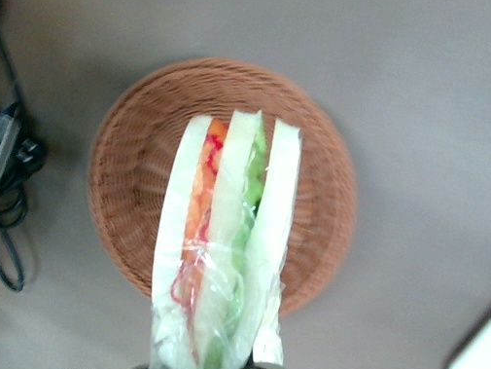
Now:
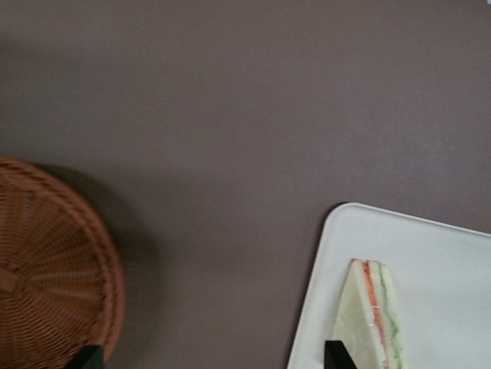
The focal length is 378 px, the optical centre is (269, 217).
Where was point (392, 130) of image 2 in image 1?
out of view
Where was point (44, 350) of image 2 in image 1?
hidden
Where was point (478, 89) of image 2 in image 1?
out of view
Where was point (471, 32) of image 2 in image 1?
out of view
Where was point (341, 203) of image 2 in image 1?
out of view
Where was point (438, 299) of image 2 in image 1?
out of view
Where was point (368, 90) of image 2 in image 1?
out of view
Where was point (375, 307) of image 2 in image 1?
out of view
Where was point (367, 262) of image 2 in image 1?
out of view
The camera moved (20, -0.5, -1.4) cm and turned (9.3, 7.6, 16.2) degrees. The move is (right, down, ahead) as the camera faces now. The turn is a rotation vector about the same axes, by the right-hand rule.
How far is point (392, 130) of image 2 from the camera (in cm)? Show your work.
Same point in image 1: out of view, so can't triangulate
Estimated depth ≈ 44.8 cm
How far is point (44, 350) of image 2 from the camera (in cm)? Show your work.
Same point in image 1: hidden, so can't triangulate
Estimated depth ≈ 45.9 cm
